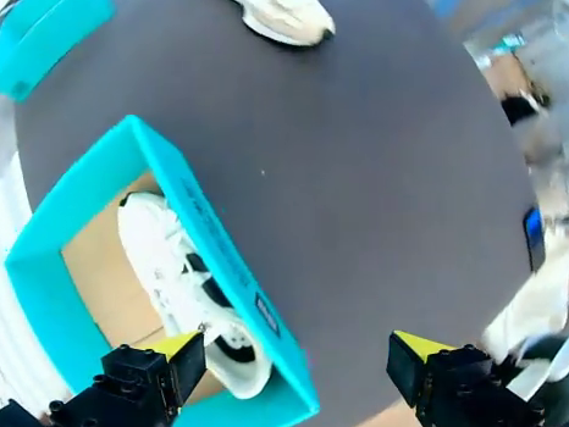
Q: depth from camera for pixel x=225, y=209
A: 0.356 m
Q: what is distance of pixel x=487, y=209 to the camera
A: 0.393 m
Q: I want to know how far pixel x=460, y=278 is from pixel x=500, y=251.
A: 0.130 m
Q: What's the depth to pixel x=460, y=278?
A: 0.386 m
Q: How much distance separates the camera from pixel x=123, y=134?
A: 0.224 m
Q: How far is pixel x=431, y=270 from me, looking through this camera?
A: 0.380 m
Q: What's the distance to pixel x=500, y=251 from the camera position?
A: 0.395 m
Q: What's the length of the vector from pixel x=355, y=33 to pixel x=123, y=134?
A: 0.413 m
